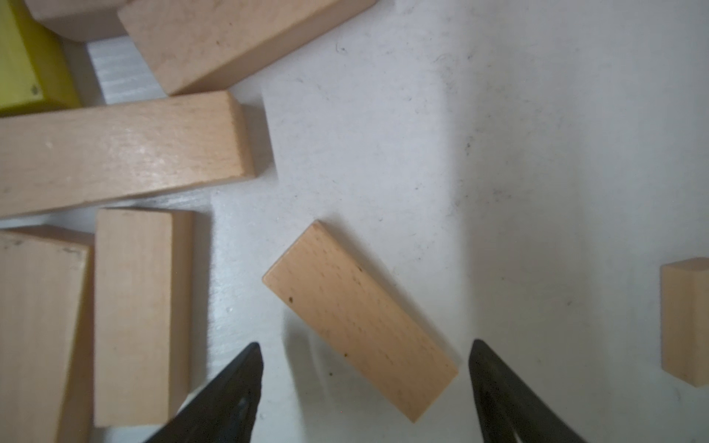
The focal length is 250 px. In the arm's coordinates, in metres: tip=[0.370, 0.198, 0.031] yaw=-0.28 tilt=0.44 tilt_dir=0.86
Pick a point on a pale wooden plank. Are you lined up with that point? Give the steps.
Pale wooden plank: at (144, 240)
Where the gripper would land: (355, 344)
Offset right in the picture ≈ -0.080 m
Offset up in the picture ≈ 0.043 m
Picture right, in the arm's axes = (cos(yaw), sin(yaw)) = (cos(-0.28), sin(-0.28)) = (0.961, -0.276)
Picture up, in the arm's axes = (-sin(yaw), cos(yaw)) = (0.276, 0.961)
Move = offset right × picture right + offset up × picture up = -0.080 × (0.961, -0.276) + 0.043 × (0.276, 0.961) = (-0.065, 0.063) m
New position = tip + move = (0.370, 0.198) + (-0.065, 0.063) = (0.305, 0.261) m
Distance to move = √((-0.065)² + 0.063²) = 0.091 m
Lined up (within 0.02 m)? 0.091 ≥ 0.02, so no
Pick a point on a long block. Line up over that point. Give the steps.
Long block: at (89, 155)
Where the gripper would land: (355, 344)
Offset right in the picture ≈ -0.096 m
Offset up in the picture ≈ 0.071 m
Picture right, in the arm's axes = (cos(yaw), sin(yaw)) = (cos(-0.28), sin(-0.28)) = (0.961, -0.276)
Picture up, in the arm's axes = (-sin(yaw), cos(yaw)) = (0.276, 0.961)
Move = offset right × picture right + offset up × picture up = -0.096 × (0.961, -0.276) + 0.071 × (0.276, 0.961) = (-0.073, 0.095) m
New position = tip + move = (0.370, 0.198) + (-0.073, 0.095) = (0.297, 0.293) m
Distance to move = √((-0.073)² + 0.095²) = 0.120 m
Lined up before moving (within 0.02 m)? 0.120 ≥ 0.02, so no
